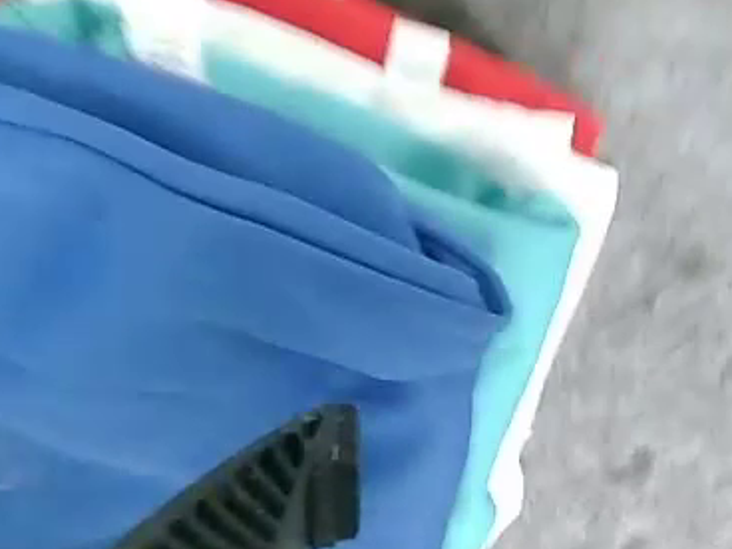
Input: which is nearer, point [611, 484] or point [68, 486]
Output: point [68, 486]
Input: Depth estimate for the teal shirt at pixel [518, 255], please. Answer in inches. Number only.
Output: 7.4
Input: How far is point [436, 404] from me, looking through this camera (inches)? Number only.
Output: 7.4
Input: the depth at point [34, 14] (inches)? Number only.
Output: 8.4
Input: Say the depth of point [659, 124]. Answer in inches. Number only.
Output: 11.4
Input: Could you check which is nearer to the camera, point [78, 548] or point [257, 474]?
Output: point [257, 474]
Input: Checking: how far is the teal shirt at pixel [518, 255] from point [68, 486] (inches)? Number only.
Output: 4.4
